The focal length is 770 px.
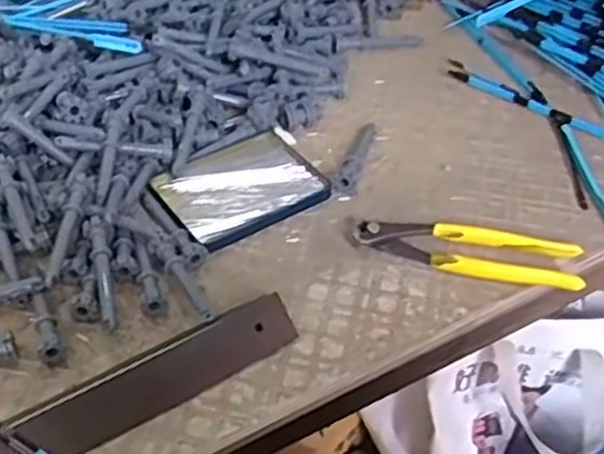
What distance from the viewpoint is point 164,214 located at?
24.02 inches

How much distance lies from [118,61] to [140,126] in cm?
9.5

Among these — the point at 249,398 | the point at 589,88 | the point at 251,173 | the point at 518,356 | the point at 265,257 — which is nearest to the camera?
the point at 249,398

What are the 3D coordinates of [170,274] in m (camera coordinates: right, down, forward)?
(-0.097, 0.035, 0.561)

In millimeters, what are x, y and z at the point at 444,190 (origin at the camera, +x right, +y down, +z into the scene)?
(116, -30, 651)

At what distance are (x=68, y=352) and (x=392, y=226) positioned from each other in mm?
261

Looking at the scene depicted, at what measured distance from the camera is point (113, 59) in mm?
737

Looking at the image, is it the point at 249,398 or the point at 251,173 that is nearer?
the point at 249,398

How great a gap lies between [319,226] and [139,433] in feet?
0.738

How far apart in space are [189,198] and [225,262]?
0.085 metres

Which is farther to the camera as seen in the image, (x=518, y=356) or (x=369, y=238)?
(x=518, y=356)

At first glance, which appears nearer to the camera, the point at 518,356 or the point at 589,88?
the point at 589,88

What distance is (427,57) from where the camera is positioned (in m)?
0.805

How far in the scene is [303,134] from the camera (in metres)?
0.713

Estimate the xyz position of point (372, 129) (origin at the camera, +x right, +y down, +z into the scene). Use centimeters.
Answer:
(6.2, -8.7, 70.4)

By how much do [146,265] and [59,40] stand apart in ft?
0.859

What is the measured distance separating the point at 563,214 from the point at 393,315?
0.592 feet

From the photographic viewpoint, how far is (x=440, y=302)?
1.852 feet

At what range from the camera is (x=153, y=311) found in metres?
0.544

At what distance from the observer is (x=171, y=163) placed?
25.56 inches

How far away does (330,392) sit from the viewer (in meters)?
0.508

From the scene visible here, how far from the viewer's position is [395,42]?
2.697ft

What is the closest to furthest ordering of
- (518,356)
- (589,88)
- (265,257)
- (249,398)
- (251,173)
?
(249,398) → (265,257) → (251,173) → (589,88) → (518,356)
